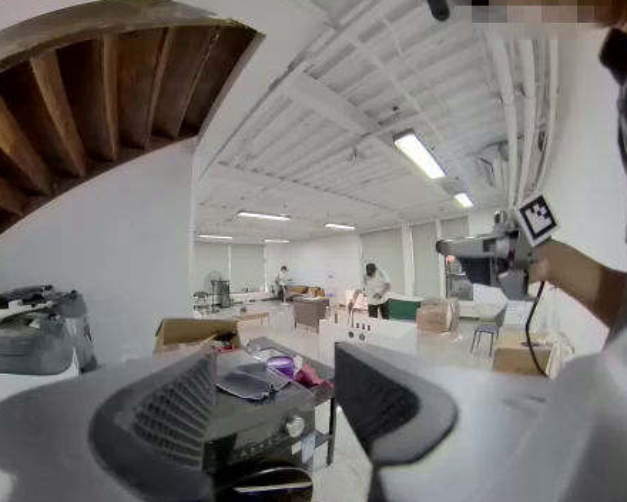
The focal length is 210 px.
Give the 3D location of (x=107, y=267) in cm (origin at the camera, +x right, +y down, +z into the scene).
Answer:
(-149.2, 13.6, 113.7)

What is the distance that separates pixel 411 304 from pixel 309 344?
2.797 m

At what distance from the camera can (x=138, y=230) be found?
1324mm

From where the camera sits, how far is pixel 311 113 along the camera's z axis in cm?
173.1

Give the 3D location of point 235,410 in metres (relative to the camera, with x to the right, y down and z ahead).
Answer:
(-0.206, 0.469, 0.518)

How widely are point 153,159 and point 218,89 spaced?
797 mm

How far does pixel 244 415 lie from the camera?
1.625ft

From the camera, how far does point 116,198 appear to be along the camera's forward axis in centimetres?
117.8

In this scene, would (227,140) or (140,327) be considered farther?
(227,140)

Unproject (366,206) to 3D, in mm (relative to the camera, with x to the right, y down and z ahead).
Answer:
(1167, -959, 4640)

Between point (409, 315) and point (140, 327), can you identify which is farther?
point (409, 315)

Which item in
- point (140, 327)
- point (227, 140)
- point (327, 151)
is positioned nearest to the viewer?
point (140, 327)

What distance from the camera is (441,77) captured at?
1286 mm

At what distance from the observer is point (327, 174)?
10.231 feet

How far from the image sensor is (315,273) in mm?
6647

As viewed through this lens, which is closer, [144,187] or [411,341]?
[144,187]

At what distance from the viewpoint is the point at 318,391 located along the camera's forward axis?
111.3 cm

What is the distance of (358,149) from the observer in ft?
6.383

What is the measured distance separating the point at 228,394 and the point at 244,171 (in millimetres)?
2706

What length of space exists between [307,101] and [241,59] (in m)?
0.538

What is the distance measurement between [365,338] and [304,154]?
2.656m

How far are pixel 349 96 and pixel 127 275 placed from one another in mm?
2287

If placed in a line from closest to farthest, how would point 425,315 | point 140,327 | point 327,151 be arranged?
1. point 140,327
2. point 327,151
3. point 425,315
